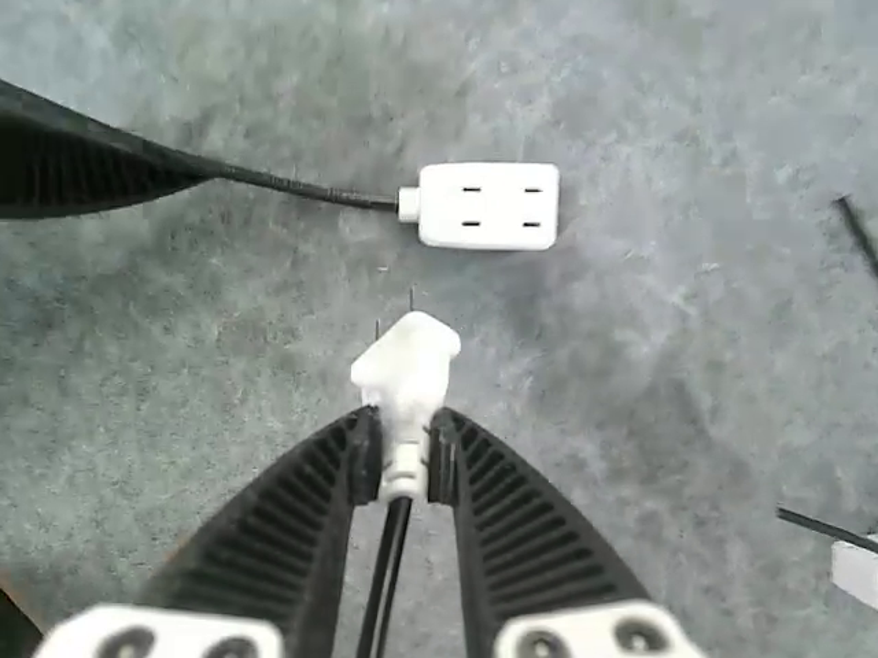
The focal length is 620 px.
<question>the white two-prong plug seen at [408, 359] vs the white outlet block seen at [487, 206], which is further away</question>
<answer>white outlet block</answer>
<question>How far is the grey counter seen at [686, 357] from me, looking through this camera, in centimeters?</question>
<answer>25.8</answer>
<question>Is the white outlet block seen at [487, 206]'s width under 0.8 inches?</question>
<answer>No.</answer>
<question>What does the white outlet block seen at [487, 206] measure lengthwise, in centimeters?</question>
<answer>5.9</answer>
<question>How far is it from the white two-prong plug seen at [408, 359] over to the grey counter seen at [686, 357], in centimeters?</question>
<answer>16.6</answer>
